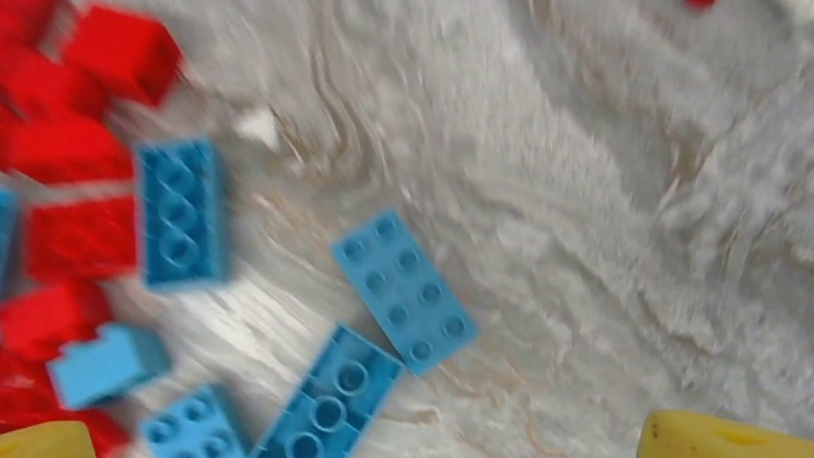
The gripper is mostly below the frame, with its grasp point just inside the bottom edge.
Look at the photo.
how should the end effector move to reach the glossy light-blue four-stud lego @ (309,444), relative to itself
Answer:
That's 0.8 in left, 3.7 in down and 3.5 in forward.
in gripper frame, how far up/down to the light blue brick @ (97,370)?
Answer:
The up/down offset of the light blue brick @ (97,370) from the tool axis, in the tool frame, is 2.6 in down.
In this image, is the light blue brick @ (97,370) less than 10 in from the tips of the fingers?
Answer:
yes
